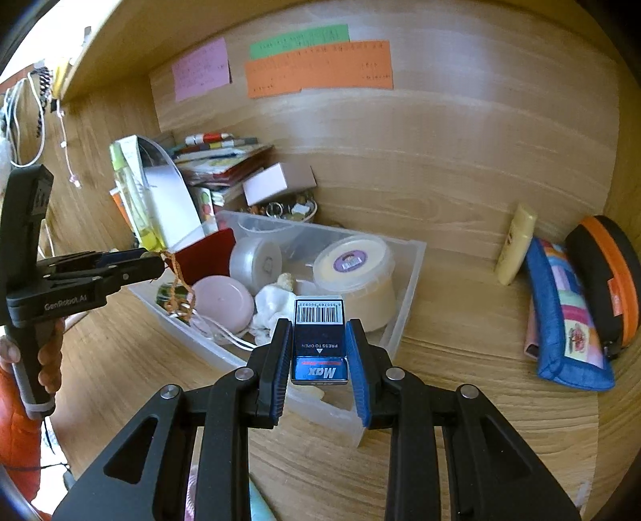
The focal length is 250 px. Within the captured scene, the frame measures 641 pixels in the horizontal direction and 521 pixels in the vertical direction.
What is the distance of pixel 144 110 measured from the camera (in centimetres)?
34.0

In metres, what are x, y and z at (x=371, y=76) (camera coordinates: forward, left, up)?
(0.220, -0.063, 0.219)

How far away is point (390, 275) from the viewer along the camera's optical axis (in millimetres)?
182

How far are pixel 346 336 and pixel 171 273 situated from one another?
0.231 metres

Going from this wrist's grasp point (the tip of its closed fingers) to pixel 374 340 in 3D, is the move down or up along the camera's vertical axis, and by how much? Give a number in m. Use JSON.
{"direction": "down", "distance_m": 0.032}

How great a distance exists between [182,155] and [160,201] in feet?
0.268

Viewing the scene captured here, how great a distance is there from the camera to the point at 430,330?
22.2 cm

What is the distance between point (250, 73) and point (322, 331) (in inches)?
14.06

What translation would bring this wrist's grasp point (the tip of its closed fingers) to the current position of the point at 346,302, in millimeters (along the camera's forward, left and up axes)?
(56, -21, 10)

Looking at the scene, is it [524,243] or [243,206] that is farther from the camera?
[243,206]

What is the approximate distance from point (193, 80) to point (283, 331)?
0.447 meters

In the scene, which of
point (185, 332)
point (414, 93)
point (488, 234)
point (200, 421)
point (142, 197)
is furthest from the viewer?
point (142, 197)

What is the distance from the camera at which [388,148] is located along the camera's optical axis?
0.270 metres

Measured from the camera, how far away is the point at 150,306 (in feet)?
0.601

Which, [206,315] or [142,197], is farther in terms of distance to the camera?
[142,197]

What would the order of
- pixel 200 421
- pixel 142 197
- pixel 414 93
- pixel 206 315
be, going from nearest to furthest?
1. pixel 200 421
2. pixel 206 315
3. pixel 414 93
4. pixel 142 197

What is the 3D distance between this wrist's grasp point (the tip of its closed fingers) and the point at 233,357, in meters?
0.056

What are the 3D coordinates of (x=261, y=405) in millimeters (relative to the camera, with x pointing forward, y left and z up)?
(64, 16, -41)

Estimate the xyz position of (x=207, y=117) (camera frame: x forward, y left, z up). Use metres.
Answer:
(0.341, 0.188, 0.257)

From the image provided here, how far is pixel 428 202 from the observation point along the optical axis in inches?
11.34

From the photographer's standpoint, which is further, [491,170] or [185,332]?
[491,170]

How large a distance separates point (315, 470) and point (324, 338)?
0.385ft

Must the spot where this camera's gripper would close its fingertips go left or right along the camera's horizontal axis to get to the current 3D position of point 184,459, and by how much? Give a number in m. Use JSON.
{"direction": "left", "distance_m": 0.039}

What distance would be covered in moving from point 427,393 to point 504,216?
0.961 ft

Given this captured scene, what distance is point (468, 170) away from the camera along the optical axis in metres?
0.239

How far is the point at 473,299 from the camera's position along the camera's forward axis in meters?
0.243

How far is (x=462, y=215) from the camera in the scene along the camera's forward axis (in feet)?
0.902
